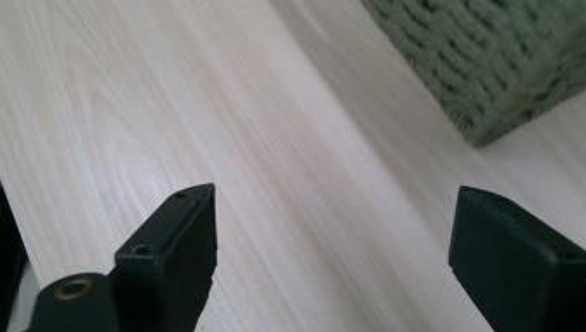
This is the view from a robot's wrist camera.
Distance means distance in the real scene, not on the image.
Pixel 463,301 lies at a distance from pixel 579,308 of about 106 mm.
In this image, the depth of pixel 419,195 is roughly 180 mm.
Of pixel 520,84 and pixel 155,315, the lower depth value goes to pixel 155,315.
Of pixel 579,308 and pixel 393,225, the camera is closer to pixel 579,308.
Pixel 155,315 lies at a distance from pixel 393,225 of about 131 mm.
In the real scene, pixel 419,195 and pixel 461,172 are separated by 23 mm, point to point.
